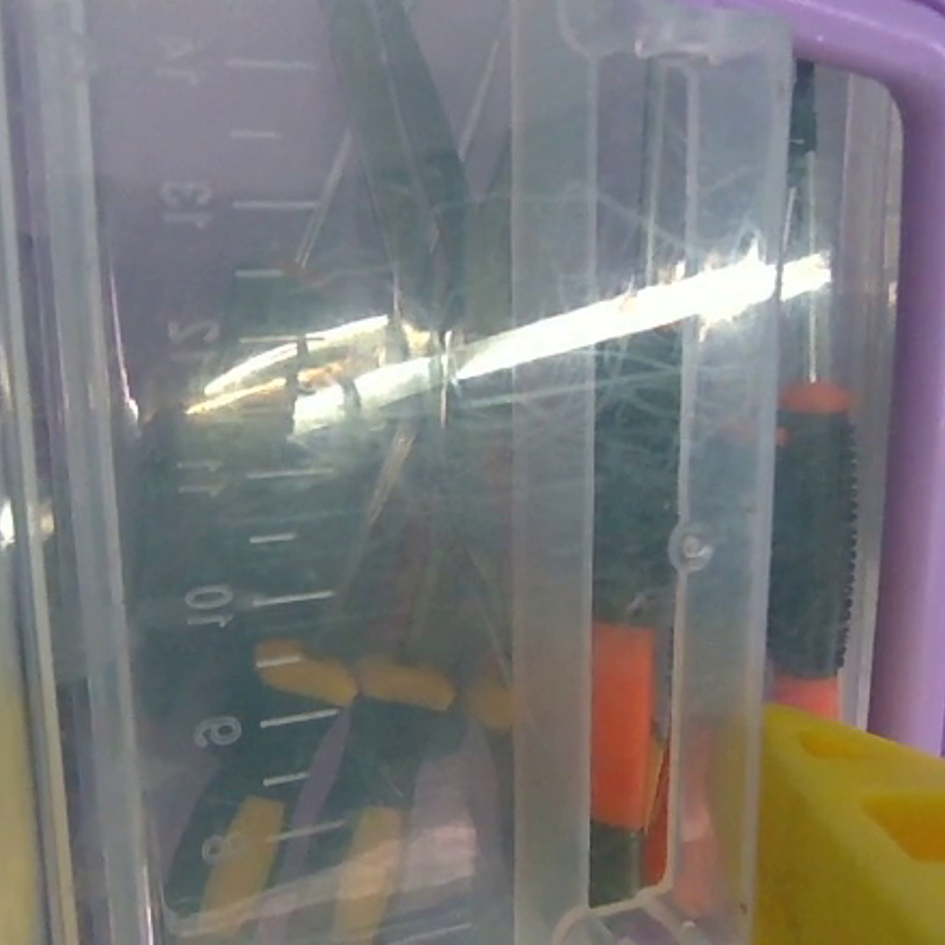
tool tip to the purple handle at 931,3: 4 inches
